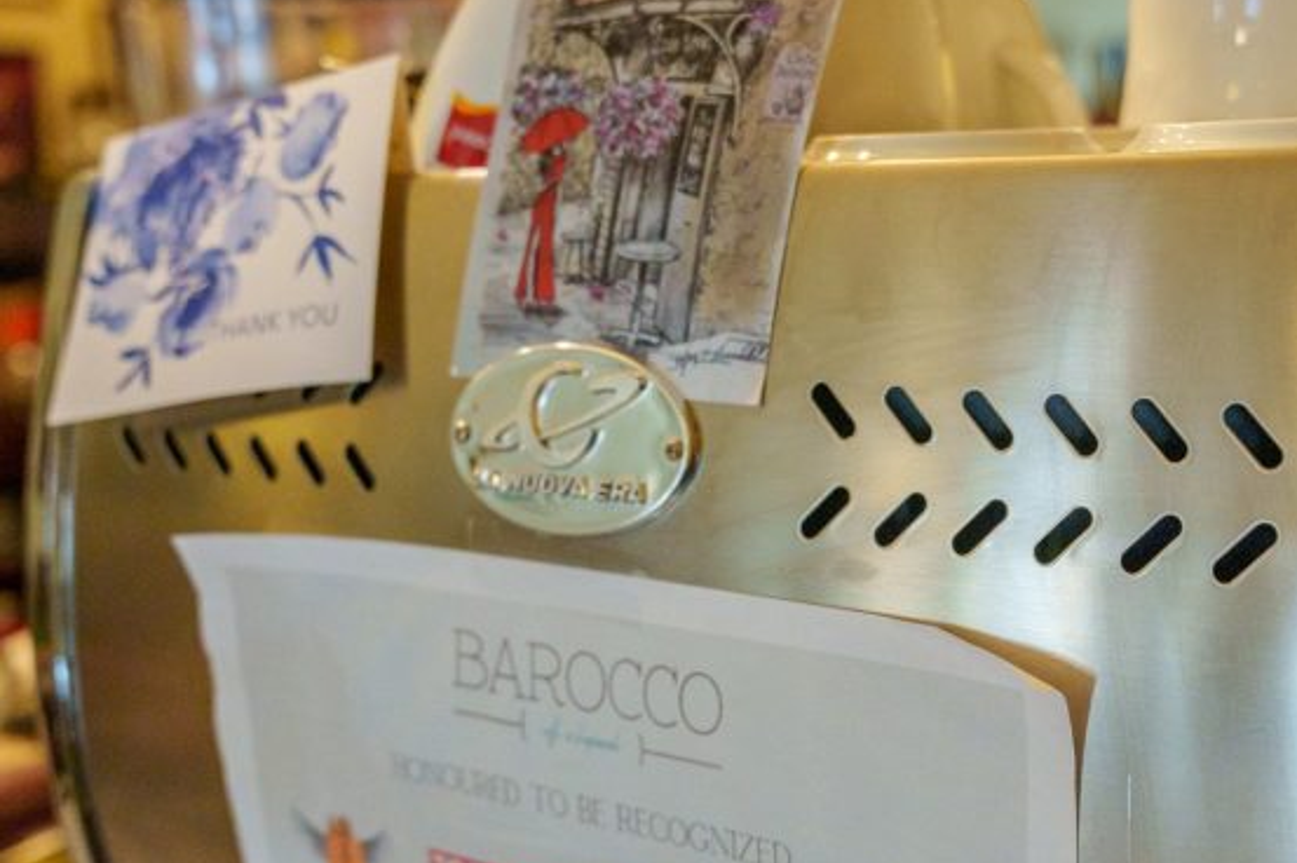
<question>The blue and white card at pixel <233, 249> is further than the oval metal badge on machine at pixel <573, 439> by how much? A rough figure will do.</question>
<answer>Approx. 4 inches.</answer>
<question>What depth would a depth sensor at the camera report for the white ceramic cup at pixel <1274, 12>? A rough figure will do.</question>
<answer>Approx. 27 inches.</answer>
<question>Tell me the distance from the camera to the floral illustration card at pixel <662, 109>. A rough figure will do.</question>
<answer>Approx. 26 inches.</answer>
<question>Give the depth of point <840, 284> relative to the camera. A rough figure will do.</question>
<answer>Approx. 24 inches.</answer>
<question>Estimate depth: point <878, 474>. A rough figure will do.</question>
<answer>Approx. 24 inches.</answer>
